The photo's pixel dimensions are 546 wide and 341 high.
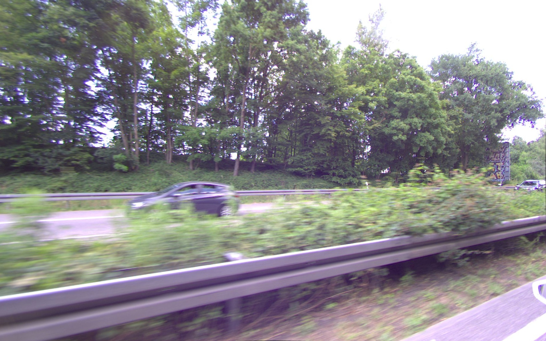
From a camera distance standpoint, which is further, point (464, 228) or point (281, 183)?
point (281, 183)

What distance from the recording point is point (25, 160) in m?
15.2

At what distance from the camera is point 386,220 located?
3.51m

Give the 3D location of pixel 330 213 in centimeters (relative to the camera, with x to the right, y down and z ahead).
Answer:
(78, 55, 393)

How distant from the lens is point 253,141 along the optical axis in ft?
68.1

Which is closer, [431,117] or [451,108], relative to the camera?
[431,117]

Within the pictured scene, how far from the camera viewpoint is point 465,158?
1531 inches

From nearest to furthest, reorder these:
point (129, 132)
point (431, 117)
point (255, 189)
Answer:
point (255, 189) → point (129, 132) → point (431, 117)

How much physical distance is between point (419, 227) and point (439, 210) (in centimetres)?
51

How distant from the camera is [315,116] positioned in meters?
23.9

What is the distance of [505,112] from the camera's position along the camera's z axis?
31.9 m

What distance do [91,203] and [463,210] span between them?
15.1 m

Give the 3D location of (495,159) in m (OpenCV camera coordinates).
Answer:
(31.34, -1.81, 39.79)

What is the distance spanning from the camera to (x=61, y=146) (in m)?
16.3

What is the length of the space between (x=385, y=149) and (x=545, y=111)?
19.9 m

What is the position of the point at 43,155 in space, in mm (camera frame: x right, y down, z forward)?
(-12926, -909, 15600)

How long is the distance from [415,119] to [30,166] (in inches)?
1138

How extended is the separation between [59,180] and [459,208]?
18.7 meters

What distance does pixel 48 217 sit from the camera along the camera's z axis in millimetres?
10285

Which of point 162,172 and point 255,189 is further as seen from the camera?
point 162,172

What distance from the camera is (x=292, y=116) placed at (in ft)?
89.4

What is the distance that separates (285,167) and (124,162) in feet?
42.5

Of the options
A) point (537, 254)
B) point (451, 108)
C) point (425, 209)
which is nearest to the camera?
point (425, 209)
